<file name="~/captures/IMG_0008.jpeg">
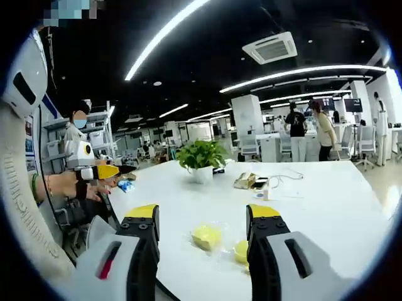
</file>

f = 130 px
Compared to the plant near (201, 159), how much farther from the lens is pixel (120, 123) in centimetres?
It's 403 centimetres farther away.
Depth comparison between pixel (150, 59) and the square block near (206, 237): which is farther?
I'd go with pixel (150, 59).
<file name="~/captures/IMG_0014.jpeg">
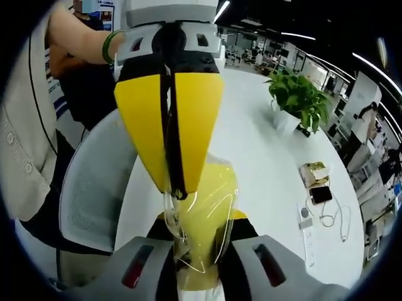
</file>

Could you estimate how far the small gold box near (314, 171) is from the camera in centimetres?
Roughly 38 centimetres from the viewpoint.
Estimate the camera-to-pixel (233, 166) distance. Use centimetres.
It's 45 centimetres away.
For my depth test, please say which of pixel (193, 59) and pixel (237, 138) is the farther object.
My answer is pixel (237, 138).
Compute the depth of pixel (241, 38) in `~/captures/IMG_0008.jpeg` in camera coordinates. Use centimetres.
About 177 centimetres.
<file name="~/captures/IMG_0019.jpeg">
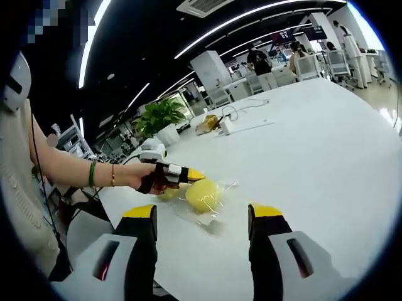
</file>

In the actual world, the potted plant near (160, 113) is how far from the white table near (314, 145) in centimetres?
About 86 centimetres apart.
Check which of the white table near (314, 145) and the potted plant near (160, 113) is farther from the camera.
My answer is the potted plant.
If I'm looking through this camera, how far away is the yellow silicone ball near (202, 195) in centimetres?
About 27 centimetres.
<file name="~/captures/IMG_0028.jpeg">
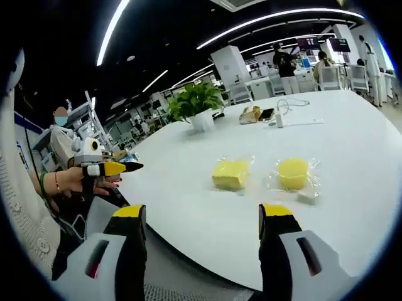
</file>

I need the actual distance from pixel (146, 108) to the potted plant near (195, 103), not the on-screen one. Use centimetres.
They're about 546 centimetres apart.
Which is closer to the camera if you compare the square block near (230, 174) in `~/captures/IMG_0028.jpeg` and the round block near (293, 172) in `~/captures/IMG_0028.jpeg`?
That's the round block.
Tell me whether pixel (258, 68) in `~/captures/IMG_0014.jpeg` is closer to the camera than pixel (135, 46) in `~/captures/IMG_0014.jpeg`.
no
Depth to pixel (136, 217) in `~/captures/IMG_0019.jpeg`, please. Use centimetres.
About 8 centimetres.
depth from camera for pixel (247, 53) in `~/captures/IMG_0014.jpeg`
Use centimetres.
442 centimetres or so.
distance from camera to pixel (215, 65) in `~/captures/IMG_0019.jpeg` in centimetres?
470 centimetres, roughly.
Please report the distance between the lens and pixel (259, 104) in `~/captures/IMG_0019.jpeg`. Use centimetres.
Estimated at 70 centimetres.
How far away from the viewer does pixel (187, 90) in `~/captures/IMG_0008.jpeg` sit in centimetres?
Approximately 414 centimetres.
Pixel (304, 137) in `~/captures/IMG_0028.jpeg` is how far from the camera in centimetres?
Roughly 37 centimetres from the viewpoint.
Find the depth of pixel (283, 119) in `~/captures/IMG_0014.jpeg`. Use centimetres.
Estimated at 56 centimetres.
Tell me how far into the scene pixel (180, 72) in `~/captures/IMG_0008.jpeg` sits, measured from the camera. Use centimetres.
I'd say 293 centimetres.
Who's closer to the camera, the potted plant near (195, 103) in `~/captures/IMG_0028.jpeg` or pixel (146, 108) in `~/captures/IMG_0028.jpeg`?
Going with the potted plant near (195, 103) in `~/captures/IMG_0028.jpeg`.
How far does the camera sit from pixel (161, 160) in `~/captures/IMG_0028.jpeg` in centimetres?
76 centimetres, roughly.
